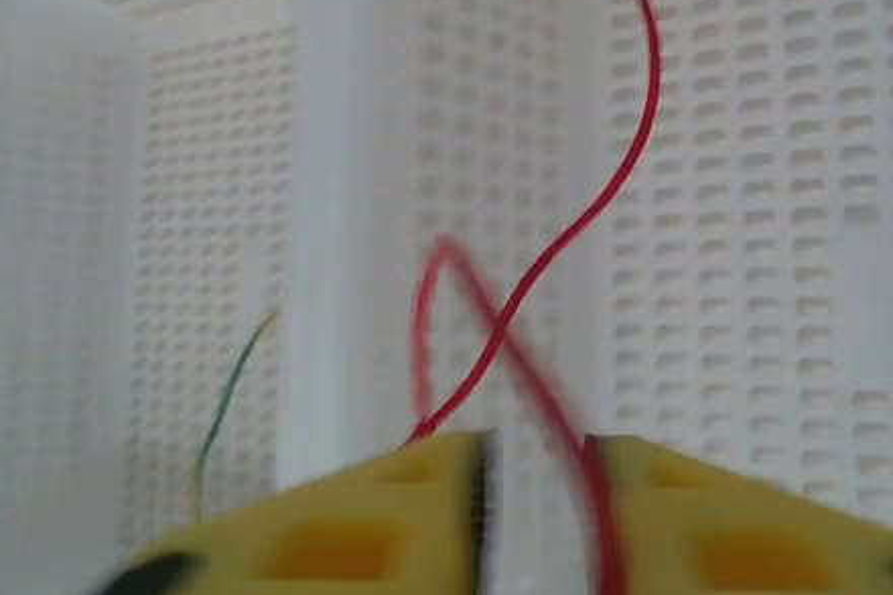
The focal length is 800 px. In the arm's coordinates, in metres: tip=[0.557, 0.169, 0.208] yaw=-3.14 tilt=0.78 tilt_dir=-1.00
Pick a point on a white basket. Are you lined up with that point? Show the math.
White basket: pixel (96, 112)
Going straight down, the gripper lands at: (805, 374)
Error right in the image ≈ -0.351 m
Error up in the image ≈ 0.121 m
Image right, in the arm's axes = (cos(yaw), sin(yaw)) = (cos(-3.14), sin(-3.14)) = (-1.000, -0.002)
Image up, in the arm's axes = (-sin(yaw), cos(yaw)) = (0.002, -1.000)
Move = error right * image right + error up * image up = -0.351 * (-1.000, -0.002) + 0.121 * (0.002, -1.000) = (0.351, -0.120) m
New position = tip + move = (0.557, 0.169) + (0.351, -0.120) = (0.908, 0.049) m
Distance to move = sqrt(0.351^2 + (-0.120)^2) = 0.371 m
Lined up (within 0.02 m)? 0.371 >= 0.02, so no
